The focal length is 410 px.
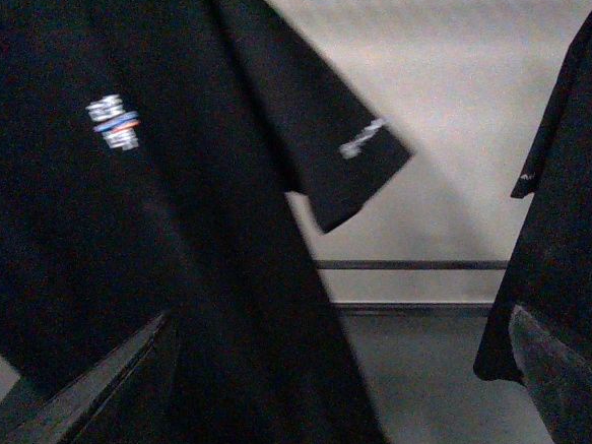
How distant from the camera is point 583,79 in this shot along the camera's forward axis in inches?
24.24

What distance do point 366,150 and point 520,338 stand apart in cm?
22.6

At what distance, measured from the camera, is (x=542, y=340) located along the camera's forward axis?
3.38 inches

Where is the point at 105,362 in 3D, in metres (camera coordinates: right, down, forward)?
(-0.038, 0.028, 0.080)

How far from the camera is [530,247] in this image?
0.748 m

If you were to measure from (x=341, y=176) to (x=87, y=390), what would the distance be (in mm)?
243

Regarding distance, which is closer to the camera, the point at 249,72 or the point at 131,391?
the point at 131,391

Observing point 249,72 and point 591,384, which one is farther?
point 249,72

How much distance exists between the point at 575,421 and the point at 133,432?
8.7 cm

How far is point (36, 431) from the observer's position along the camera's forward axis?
0.064 m

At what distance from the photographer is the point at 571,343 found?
0.263 ft

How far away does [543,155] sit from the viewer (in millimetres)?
691

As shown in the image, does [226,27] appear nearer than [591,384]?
No

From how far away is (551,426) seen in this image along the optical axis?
3.35 inches

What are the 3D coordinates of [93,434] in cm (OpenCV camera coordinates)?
(-3.4, 3.6, 6.7)

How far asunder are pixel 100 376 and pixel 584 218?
77.3cm

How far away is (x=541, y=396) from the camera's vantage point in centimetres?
8.8
